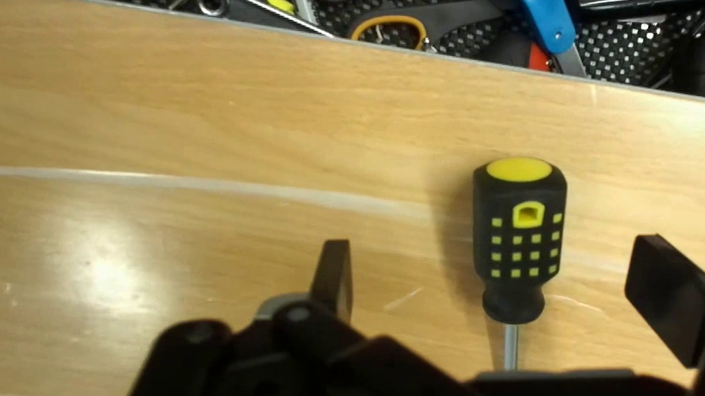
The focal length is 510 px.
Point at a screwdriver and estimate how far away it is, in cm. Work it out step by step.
Pixel: (519, 186)
Endpoints: (474, 262), (559, 264)
Size in the image = sqrt((559 - 474)^2 + (264 - 262)^2) = 85 px
Real size ≈ 3.4 cm
Distance from the camera = focal length * real size / size in the image = 510 * 3.4 / 85 = 20.4 cm
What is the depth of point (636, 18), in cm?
31.4
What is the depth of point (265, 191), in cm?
22.4
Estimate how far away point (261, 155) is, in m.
0.22
